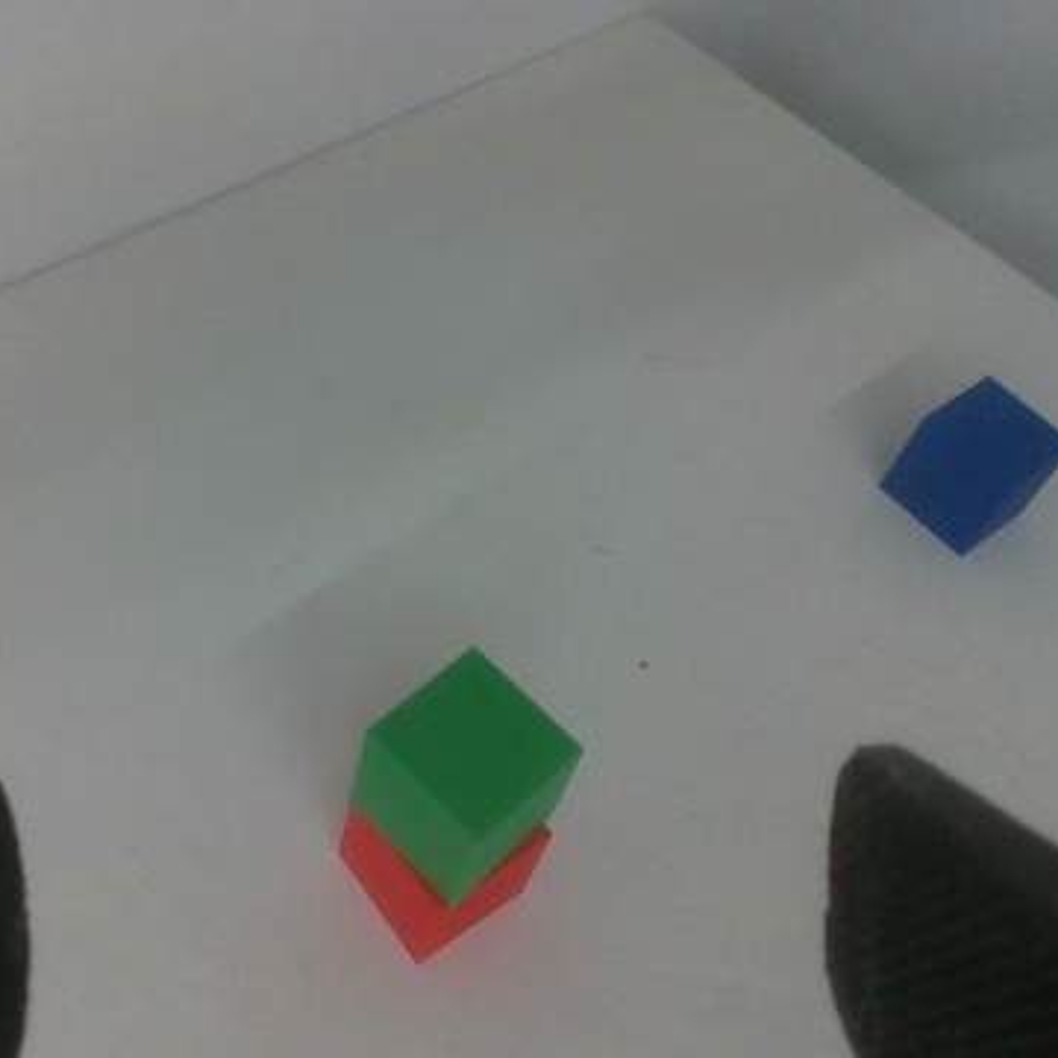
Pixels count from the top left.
Is the small dark blue cube at pixel (983, 454) more than 3 inches wide, edge to edge?
no

From the camera, how far is the small dark blue cube at pixel (983, 454)? In inches, please.
I'd estimate 23.4 inches.

What's the depth to the green cube at pixel (465, 762)? In inches, please.
The depth is 15.8 inches.

